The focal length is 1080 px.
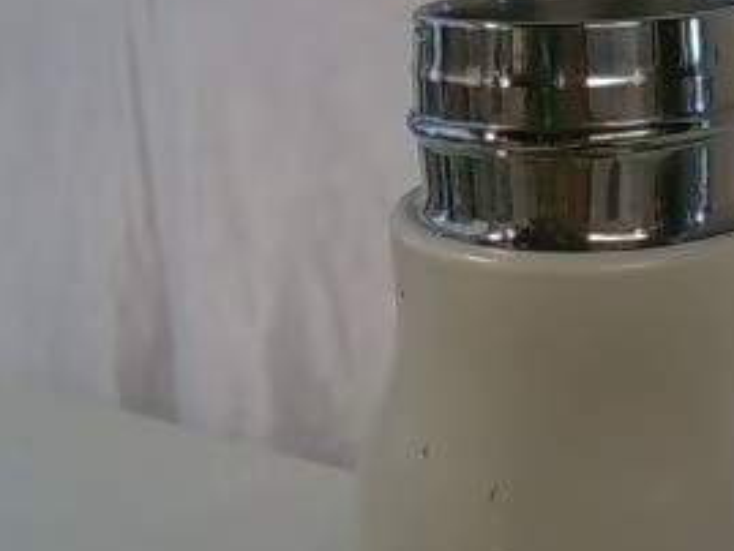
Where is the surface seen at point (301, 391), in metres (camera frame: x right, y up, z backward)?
(-0.039, -0.073, -0.684)

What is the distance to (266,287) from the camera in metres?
0.68

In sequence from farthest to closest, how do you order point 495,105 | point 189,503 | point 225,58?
point 225,58 > point 189,503 > point 495,105

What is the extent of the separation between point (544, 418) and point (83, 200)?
67.3 centimetres

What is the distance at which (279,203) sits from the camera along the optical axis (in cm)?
65.4

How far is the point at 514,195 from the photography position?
11.4cm

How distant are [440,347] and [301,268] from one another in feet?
1.76

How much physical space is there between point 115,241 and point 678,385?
666 millimetres

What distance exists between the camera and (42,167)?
76.9cm

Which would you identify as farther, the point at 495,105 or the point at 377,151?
the point at 377,151

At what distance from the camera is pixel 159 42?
67.9 cm

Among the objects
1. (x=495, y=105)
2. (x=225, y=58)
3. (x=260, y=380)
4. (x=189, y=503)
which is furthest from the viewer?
(x=260, y=380)

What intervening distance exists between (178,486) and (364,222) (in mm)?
175

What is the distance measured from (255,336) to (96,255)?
0.14m

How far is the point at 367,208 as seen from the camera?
616 mm

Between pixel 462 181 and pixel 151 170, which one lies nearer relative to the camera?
pixel 462 181

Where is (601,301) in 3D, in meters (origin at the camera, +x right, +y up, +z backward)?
(0.024, -0.003, -0.110)

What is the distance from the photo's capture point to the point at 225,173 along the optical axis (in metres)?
0.67

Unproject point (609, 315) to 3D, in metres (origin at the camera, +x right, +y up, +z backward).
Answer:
(0.025, -0.004, -0.111)

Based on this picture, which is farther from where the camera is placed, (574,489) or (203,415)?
(203,415)

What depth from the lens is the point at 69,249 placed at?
77.7 cm

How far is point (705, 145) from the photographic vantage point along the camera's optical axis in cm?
11.0

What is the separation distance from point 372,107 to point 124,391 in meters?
0.31
